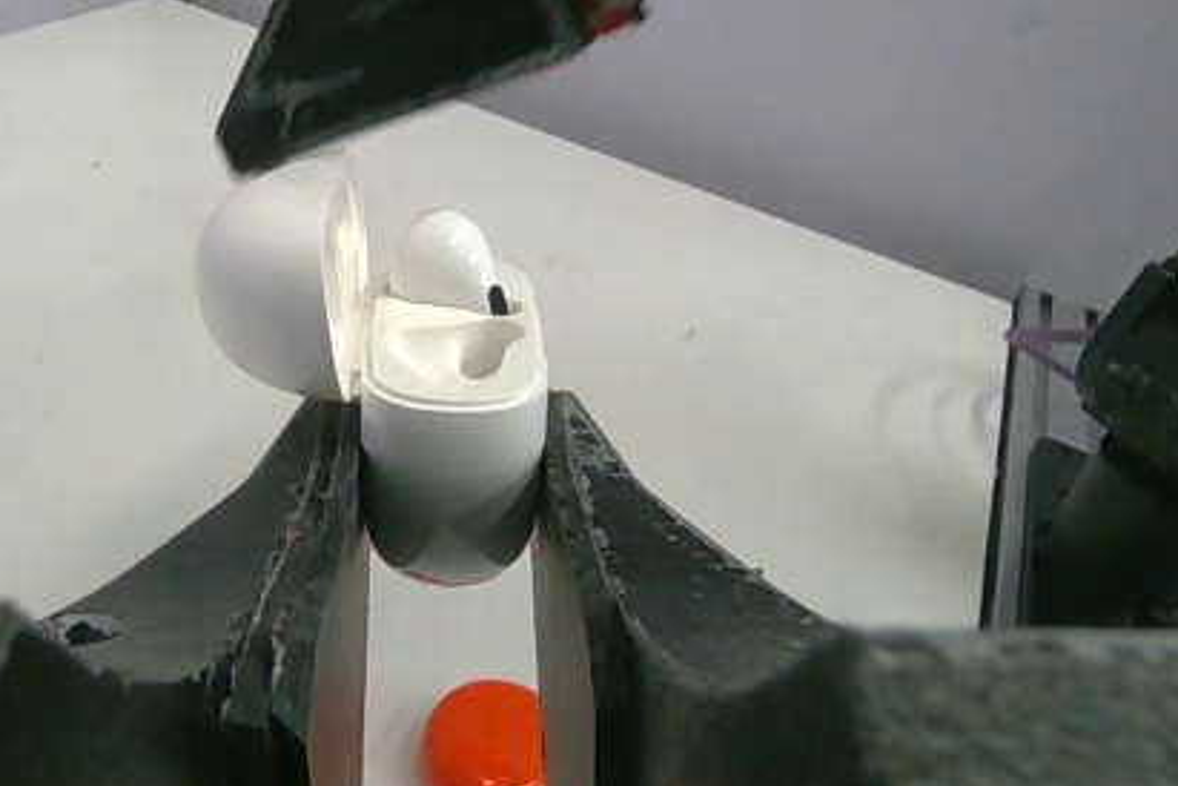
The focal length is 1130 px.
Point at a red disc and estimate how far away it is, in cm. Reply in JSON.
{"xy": [485, 738], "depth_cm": 34.9}
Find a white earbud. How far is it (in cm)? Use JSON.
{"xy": [439, 265], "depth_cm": 13.7}
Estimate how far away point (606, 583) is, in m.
0.084
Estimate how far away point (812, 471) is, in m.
0.535
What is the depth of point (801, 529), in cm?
49.5
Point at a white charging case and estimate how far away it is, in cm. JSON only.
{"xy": [445, 380], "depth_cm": 11.9}
